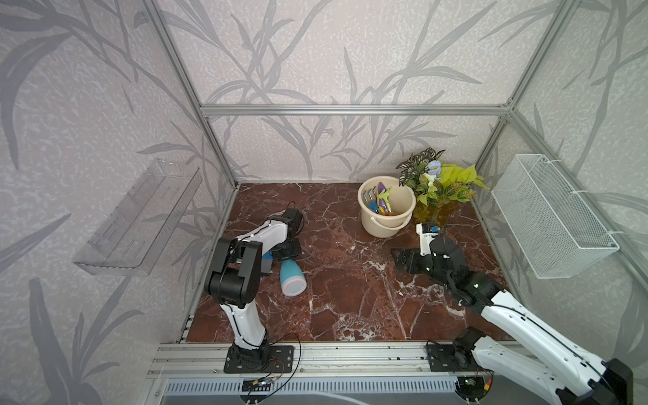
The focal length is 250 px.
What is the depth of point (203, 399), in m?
0.703
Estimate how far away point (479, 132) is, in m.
1.069
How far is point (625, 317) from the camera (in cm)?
59.6
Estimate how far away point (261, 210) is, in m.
1.127
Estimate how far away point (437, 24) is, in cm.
77.3
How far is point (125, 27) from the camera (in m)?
0.661
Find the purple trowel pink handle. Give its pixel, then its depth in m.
(381, 187), 1.014 m
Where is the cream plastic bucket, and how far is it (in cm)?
(387, 204), 101.2 cm
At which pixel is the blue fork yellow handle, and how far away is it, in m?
(372, 204), 1.007 m
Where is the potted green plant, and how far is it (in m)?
(436, 185), 0.916 m
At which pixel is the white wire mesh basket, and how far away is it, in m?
(560, 238), 0.621 m
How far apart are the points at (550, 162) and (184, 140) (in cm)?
122.8
